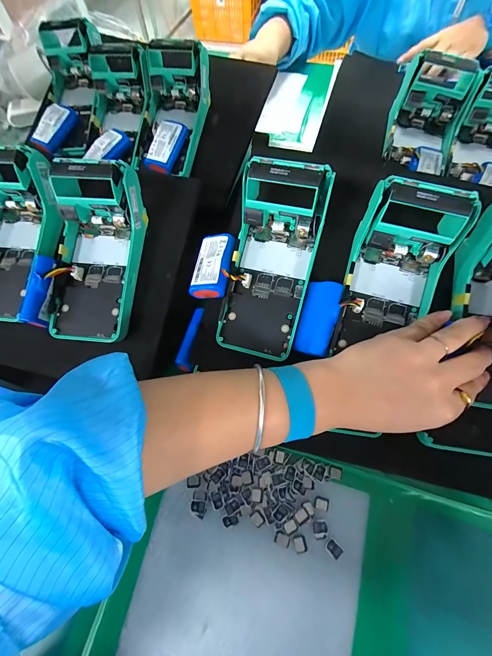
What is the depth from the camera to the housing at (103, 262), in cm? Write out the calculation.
Edge pixels: (99, 161), (99, 343)
Physical size parallel to the image plane ≈ 18.8 cm
Size in pixels = 343 − 161 = 182 px
Focal length ≈ 280 px
Depth = focal length × physical size ÷ size in pixels = 280 × 18.8 ÷ 182 = 28.9 cm
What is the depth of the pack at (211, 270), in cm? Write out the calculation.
Edge pixels: (221, 234), (204, 298)
Physical size parallel to the image plane ≈ 6.5 cm
Size in pixels = √((221 − 204)² + (298 − 234)²) = 66 px
Depth = focal length × physical size ÷ size in pixels = 280 × 6.5 ÷ 66 = 27.6 cm
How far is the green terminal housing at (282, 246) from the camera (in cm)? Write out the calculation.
Edge pixels: (292, 161), (246, 354)
Physical size parallel to the image plane ≈ 18.6 cm
Size in pixels = √((292 − 246)² + (354 − 161)²) = 198 px
Depth = focal length × physical size ÷ size in pixels = 280 × 18.6 ÷ 198 = 26.3 cm
